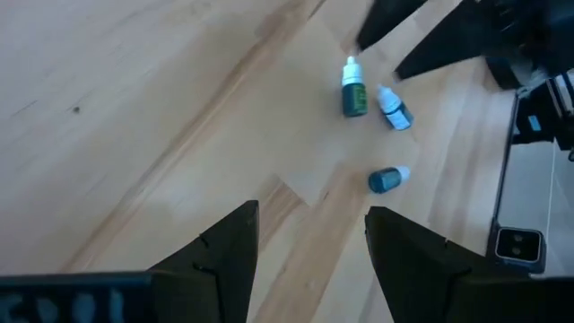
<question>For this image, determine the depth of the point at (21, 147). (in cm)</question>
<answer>10.9</answer>
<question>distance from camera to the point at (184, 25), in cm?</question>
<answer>15.8</answer>
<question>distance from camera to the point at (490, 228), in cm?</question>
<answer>38.8</answer>
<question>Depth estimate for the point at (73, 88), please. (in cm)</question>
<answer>12.2</answer>
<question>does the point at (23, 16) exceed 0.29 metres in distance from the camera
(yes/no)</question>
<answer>No.</answer>
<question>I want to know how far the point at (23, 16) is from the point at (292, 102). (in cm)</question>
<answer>13.9</answer>
